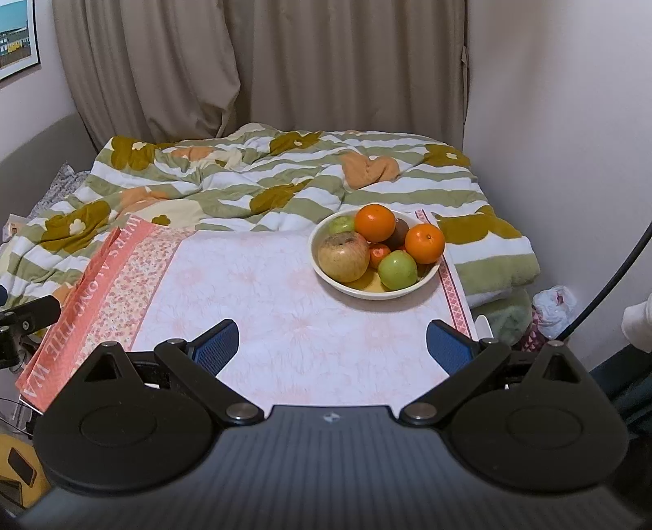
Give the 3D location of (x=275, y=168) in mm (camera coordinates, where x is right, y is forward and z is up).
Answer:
(-205, 1105, 309)

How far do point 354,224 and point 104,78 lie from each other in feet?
5.607

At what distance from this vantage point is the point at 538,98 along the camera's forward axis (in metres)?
0.710

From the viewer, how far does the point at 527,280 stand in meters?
0.589

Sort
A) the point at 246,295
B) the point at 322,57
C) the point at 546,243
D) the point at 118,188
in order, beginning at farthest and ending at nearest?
the point at 322,57, the point at 118,188, the point at 546,243, the point at 246,295

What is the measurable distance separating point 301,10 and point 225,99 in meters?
0.567

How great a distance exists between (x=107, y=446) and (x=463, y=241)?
0.708 m

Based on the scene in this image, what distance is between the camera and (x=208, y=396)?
62 millimetres

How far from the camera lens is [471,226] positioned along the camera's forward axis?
2.197 ft

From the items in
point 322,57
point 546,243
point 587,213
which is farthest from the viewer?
point 322,57

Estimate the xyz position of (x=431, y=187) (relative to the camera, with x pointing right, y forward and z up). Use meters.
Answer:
(0.337, 0.962, 0.211)

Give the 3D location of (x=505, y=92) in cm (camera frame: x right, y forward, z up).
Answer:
(66.3, 89.3, 59.4)

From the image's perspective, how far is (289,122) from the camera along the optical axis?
1.515 m

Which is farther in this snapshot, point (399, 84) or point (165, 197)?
point (399, 84)

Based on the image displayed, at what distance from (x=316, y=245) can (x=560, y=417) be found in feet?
1.426

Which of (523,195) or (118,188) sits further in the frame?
(118,188)

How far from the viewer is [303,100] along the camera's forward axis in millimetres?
1428

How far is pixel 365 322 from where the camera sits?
389mm

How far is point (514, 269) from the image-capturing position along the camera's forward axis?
0.589 m

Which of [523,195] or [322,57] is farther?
[322,57]

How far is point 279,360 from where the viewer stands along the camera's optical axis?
1.153ft

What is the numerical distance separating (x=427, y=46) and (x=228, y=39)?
93.9 centimetres

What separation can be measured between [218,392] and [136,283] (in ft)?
1.640
